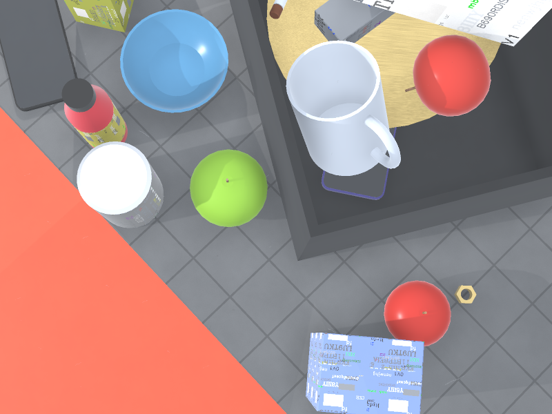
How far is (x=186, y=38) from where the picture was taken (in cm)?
91.2

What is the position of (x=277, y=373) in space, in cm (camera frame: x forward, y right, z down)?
(86.3, 0.2, 18.2)

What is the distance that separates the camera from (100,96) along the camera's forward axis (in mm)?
782

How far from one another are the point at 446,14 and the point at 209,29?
0.931ft

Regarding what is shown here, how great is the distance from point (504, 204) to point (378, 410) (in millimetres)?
281

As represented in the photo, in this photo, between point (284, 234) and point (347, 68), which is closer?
point (347, 68)

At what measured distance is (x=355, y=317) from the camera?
0.87 m

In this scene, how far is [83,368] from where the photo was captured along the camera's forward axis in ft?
4.89

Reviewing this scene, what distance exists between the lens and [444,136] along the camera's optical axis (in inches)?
35.66

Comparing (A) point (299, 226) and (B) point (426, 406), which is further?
(B) point (426, 406)

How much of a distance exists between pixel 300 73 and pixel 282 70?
0.336 ft

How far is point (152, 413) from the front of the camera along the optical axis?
58.27 inches

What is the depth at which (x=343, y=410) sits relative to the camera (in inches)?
27.27

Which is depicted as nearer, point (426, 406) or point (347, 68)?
point (347, 68)

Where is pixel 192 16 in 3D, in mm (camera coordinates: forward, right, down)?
(891, -94, -215)

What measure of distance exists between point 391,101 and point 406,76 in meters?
0.03

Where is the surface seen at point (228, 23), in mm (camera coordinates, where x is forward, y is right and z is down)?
(925, -56, -215)

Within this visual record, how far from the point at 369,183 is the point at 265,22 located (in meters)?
0.23

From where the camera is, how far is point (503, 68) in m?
0.92

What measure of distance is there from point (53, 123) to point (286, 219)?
0.29 meters

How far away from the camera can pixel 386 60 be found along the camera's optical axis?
826mm
